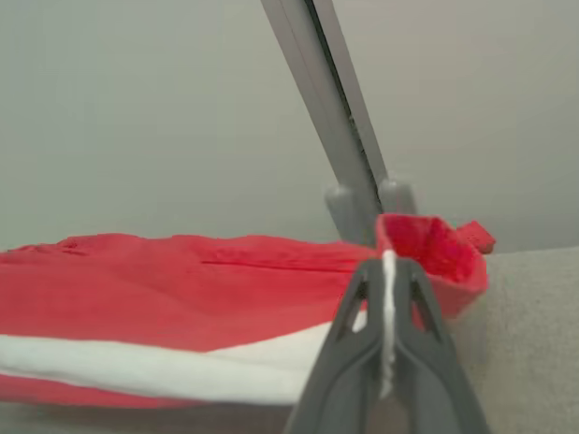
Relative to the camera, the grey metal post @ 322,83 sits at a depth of 48.2 cm.
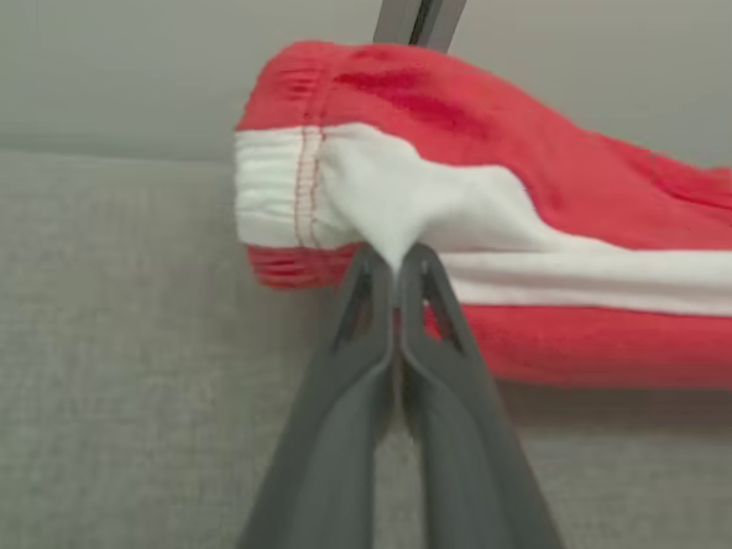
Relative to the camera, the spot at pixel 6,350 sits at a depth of 17.1 cm.
